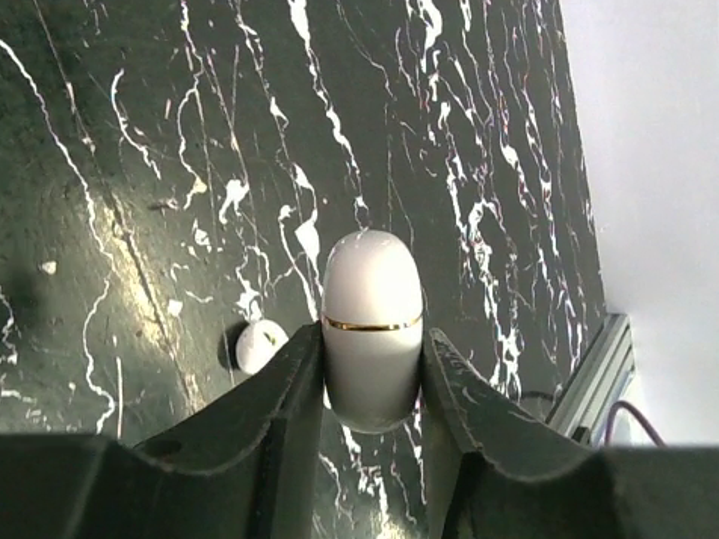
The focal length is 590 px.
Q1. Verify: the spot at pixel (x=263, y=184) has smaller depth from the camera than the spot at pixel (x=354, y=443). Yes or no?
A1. yes

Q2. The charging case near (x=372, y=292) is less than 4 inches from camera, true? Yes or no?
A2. no

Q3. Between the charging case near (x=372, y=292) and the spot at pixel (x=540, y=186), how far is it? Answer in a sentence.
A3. The actual distance between the spot at pixel (x=540, y=186) and the charging case near (x=372, y=292) is close to 17.0 inches.

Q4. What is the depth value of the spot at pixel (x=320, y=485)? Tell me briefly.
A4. The spot at pixel (x=320, y=485) sits 11.4 inches from the camera.

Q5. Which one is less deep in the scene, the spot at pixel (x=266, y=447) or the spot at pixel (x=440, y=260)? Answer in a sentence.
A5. In the comparison between the spot at pixel (x=266, y=447) and the spot at pixel (x=440, y=260), the closer to the camera is the spot at pixel (x=266, y=447).

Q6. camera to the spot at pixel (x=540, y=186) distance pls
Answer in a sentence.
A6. The depth at the spot at pixel (x=540, y=186) is 20.4 inches.

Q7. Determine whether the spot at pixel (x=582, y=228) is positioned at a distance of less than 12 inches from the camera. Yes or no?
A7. no

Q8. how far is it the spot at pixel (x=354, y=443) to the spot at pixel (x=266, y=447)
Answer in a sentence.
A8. A string stretched from the spot at pixel (x=354, y=443) to the spot at pixel (x=266, y=447) would measure 9.7 inches.

